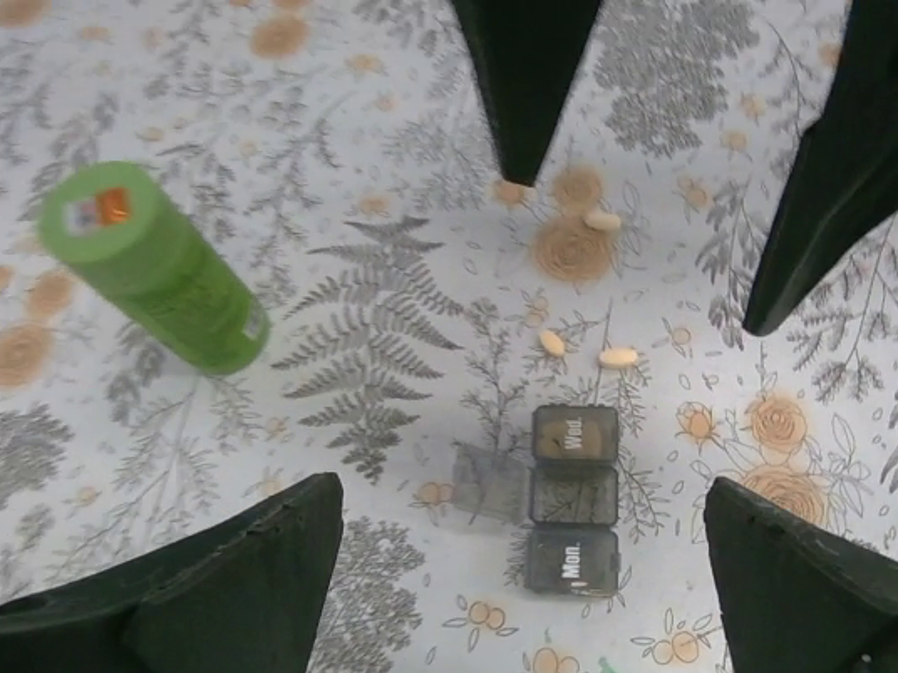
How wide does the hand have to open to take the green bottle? 5 centimeters
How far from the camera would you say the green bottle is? 25 centimeters
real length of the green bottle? 11 centimeters
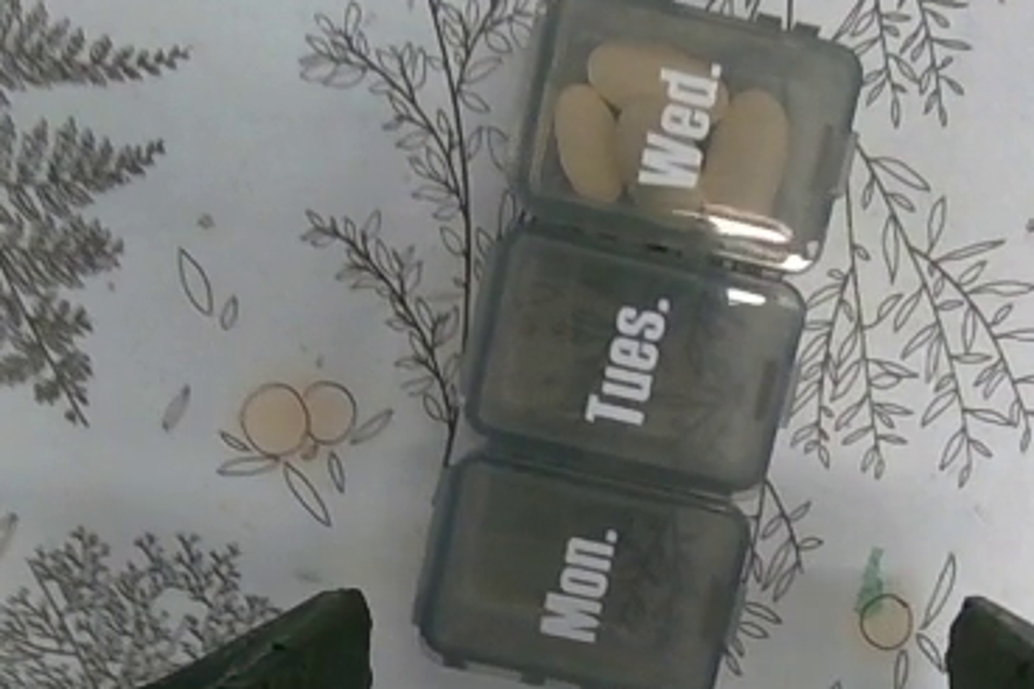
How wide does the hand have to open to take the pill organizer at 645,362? 3 centimeters
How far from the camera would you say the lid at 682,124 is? 13 centimeters
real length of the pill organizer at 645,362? 4 centimeters
